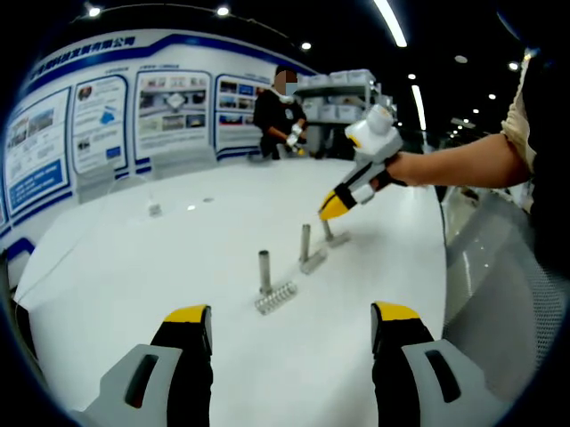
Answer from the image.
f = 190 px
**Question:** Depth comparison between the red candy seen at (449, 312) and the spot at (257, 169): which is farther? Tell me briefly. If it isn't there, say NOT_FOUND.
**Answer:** NOT_FOUND

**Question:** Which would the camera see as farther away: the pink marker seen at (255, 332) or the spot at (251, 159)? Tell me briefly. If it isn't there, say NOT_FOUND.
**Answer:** NOT_FOUND

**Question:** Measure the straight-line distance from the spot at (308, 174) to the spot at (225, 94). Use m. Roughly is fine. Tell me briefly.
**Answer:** Measured point to point, the spot at (308, 174) and the spot at (225, 94) are 1.9 m apart.

